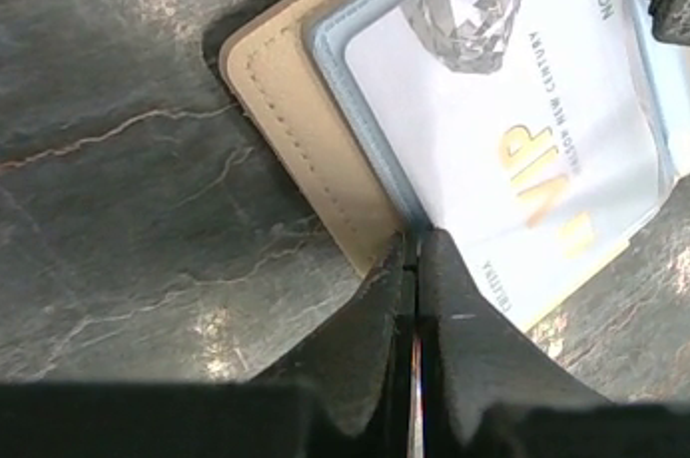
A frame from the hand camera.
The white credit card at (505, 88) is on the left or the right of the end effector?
right

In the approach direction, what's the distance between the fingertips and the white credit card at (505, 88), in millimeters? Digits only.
22

